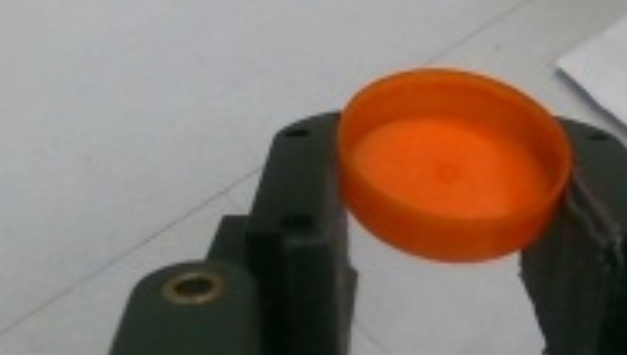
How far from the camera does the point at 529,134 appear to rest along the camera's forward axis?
10.8cm

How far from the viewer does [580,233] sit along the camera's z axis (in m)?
0.09

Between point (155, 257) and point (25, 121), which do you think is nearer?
point (155, 257)

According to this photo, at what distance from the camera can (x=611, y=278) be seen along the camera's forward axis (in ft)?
0.26

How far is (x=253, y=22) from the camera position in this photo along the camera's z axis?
8.86 inches

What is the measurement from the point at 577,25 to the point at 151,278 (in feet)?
0.61

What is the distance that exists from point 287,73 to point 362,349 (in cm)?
8.7

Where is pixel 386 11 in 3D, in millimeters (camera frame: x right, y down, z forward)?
(23, -50, 230)

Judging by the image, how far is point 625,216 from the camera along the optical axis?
8.2cm

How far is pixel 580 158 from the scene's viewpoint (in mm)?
99

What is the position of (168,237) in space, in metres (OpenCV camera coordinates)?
(-0.033, 0.014, 0.177)

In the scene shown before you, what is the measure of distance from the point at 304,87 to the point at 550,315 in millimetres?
124

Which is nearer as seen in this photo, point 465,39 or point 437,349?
point 437,349

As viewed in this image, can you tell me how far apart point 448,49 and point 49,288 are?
0.13 meters

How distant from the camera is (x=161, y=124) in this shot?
0.20m

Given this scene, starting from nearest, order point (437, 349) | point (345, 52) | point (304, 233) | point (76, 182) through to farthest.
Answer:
point (304, 233), point (437, 349), point (76, 182), point (345, 52)

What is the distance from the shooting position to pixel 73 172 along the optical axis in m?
0.19
